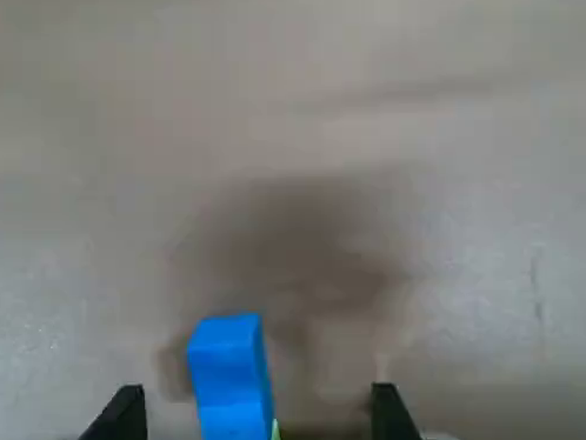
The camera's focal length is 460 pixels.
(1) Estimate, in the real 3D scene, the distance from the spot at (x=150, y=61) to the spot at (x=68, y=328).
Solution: approximately 9.1cm
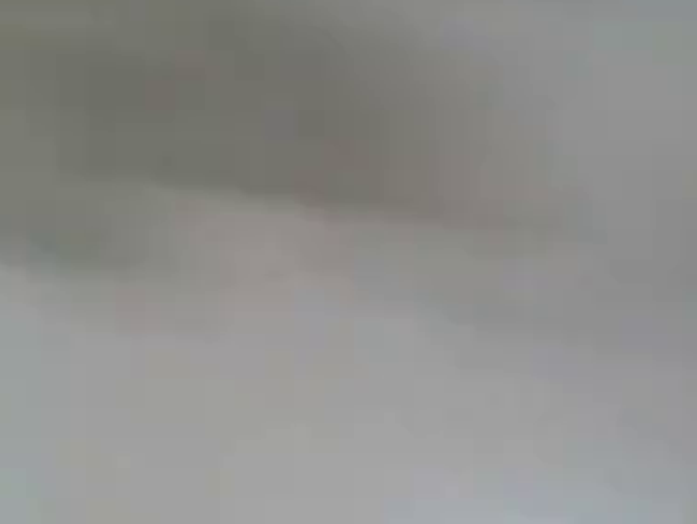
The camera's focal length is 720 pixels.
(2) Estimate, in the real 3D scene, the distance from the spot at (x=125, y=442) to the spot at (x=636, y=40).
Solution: approximately 20.6cm
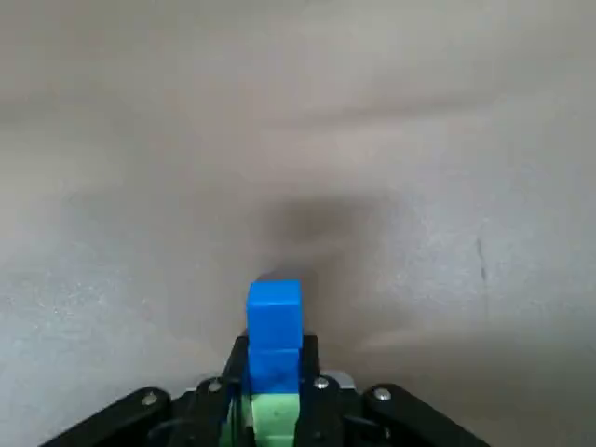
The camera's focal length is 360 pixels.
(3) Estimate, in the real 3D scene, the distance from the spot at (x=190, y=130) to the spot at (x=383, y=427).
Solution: approximately 11.8cm
